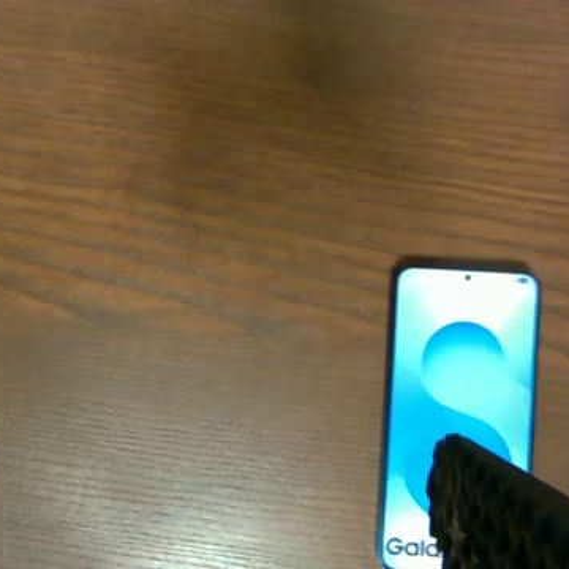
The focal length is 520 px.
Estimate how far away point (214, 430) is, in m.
0.269
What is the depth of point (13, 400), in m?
0.269
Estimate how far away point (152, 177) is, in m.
0.271
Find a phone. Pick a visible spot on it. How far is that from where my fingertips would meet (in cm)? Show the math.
Where the fingertips would meet: pixel (204, 466), depth ~ 9.5 cm
Phone: pixel (463, 310), depth ~ 26.2 cm
Forward = object depth - fingertip depth = 26.2 - 9.5 = 16.7 cm
Right of the fingertips ~ 13.1 cm
Down from the fingertips ~ -2.1 cm
Total distance = sqrt(forward**2 + right**2 + down**2) = sqrt(16.7**2 + 13.1**2 + (-2.1)**2) = 21.3 cm
